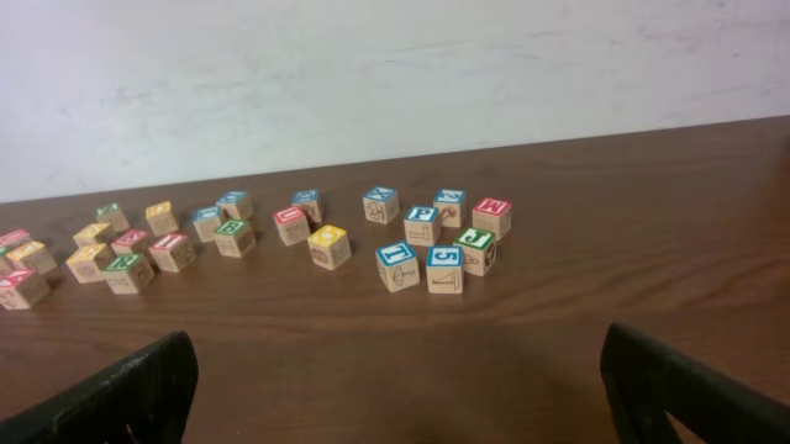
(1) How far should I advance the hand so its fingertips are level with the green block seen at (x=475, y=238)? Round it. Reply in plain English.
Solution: The remaining forward travel before the fingers are even with the green block seen at (x=475, y=238) is 0.25 metres.
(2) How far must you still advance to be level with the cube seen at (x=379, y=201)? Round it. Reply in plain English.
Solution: The forward offset of the cube seen at (x=379, y=201) from the gripper's fingertips along the gripper's pointing direction is 0.34 metres.
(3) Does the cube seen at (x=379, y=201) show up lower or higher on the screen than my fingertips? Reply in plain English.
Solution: In the frame, the cube seen at (x=379, y=201) appears higher than the fingertips.
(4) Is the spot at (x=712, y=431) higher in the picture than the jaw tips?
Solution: No.
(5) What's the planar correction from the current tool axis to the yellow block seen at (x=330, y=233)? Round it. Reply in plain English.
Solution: The in-plane displacement from the gripper axis to the yellow block seen at (x=330, y=233) amounts to 0.06 metres to the left and 0.11 metres down.
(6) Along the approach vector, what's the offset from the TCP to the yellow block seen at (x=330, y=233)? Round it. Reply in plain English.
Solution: The fingertips would draw even with the yellow block seen at (x=330, y=233) after a forward move of 0.29 metres.
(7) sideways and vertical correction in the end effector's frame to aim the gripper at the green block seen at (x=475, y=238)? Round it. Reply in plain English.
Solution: To center the green block seen at (x=475, y=238) on the tool axis, the gripper moves 0.08 metres to the right and 0.10 metres down.
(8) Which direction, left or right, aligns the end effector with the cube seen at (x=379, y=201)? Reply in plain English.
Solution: Relative to the gripper, the cube seen at (x=379, y=201) is on the left.
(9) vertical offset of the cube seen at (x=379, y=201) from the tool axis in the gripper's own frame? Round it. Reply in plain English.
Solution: The up/down move of the end effector in its own frame that lines it up with the cube seen at (x=379, y=201) is 0.10 metres down.
